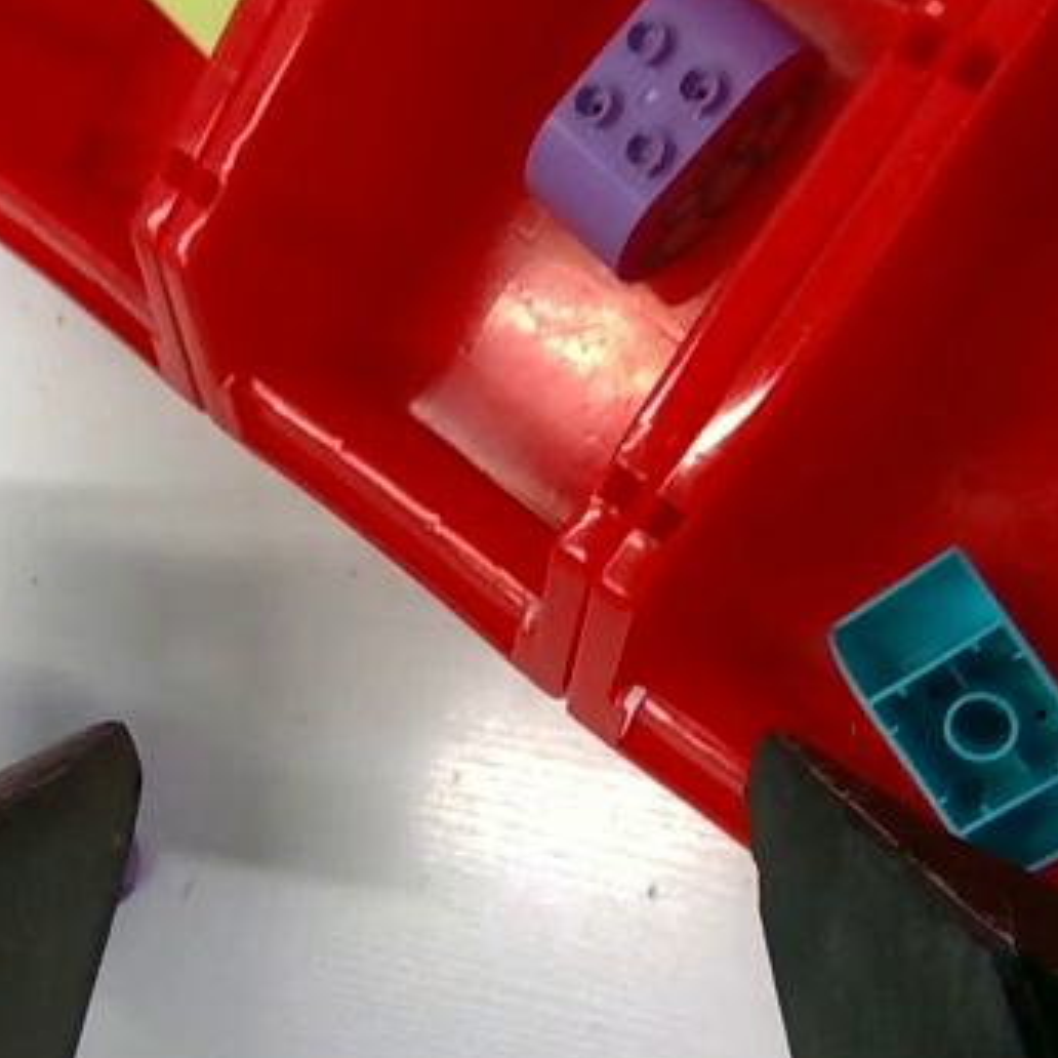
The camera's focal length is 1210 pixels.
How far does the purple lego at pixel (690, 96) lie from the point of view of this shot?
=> Close to 24.7 centimeters.
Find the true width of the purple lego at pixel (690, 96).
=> roughly 5.9 centimeters
